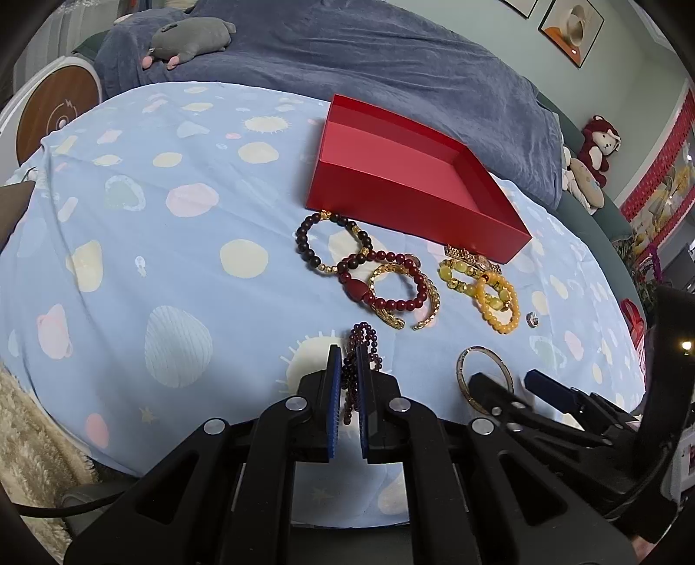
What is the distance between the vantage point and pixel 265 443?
2.35 inches

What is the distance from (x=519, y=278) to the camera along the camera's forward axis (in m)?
0.278

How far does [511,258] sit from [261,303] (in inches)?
10.75

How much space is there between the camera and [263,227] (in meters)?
0.196

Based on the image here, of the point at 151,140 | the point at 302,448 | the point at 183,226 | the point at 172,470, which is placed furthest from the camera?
the point at 151,140

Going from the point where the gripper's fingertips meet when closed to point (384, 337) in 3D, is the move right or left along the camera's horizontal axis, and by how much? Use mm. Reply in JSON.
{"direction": "right", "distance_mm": 24}

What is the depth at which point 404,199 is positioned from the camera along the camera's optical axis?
21.5 cm

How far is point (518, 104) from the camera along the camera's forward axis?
1.050 metres

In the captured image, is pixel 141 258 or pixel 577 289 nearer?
pixel 141 258

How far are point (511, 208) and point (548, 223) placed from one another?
32.7 cm

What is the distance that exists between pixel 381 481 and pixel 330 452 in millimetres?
79

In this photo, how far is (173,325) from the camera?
0.129 meters

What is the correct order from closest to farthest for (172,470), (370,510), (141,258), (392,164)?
(172,470)
(370,510)
(141,258)
(392,164)

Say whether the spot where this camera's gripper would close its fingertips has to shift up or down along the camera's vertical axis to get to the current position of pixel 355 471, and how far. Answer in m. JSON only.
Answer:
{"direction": "down", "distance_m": 0.065}

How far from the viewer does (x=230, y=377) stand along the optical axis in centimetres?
12.6

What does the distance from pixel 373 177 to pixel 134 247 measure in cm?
18.9

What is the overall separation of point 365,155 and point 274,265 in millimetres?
225

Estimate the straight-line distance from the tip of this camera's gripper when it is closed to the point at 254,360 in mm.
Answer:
52

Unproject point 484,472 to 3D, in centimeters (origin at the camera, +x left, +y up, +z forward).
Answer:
(-3.4, -4.8, 4.8)

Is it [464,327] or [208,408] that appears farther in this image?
[464,327]

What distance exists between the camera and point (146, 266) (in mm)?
142

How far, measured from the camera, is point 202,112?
11.51 inches

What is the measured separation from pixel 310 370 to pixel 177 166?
0.758 ft

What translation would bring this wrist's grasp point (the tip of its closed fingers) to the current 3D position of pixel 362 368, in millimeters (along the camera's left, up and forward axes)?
(-6, -1, -24)

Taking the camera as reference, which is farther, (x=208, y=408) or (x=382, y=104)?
(x=382, y=104)

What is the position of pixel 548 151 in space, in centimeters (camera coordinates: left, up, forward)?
(-111.6, 72.8, 104.1)

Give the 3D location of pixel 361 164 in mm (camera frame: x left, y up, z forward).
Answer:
(-17, 145, 306)
